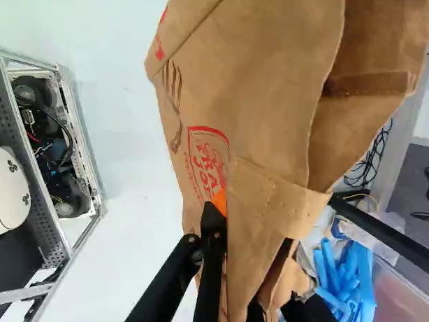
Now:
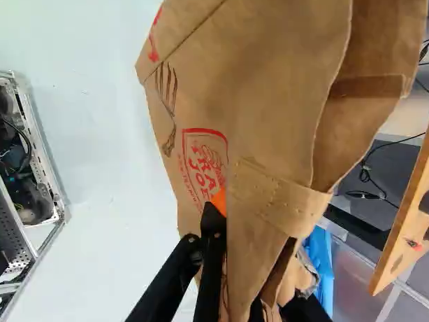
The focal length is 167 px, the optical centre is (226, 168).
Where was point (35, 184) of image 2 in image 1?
[75, 178]
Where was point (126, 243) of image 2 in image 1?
[156, 241]
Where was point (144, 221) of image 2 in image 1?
[174, 221]
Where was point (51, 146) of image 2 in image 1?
[92, 141]
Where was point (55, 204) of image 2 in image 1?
[93, 199]
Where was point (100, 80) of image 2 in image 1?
[141, 75]
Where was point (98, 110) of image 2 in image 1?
[138, 107]
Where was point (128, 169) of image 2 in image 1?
[163, 167]
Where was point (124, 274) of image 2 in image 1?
[152, 271]
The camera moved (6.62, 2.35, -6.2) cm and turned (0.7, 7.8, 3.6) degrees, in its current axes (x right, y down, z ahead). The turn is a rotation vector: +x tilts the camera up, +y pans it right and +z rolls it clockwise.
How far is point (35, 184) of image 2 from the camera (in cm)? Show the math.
Same point in image 1: (75, 178)
Lens distortion: too large to triangulate
Depth by eye ≈ 58.1 cm
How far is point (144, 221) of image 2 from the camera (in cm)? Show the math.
Same point in image 1: (174, 221)
Lens distortion: small
With the camera's turn undone = (174, 221) rotated by (-0.7, -7.8, -3.6) degrees = (151, 230)
Disparity in y = 230 - 221 = 9 px, too small to triangulate
Depth by eye ≈ 87.5 cm
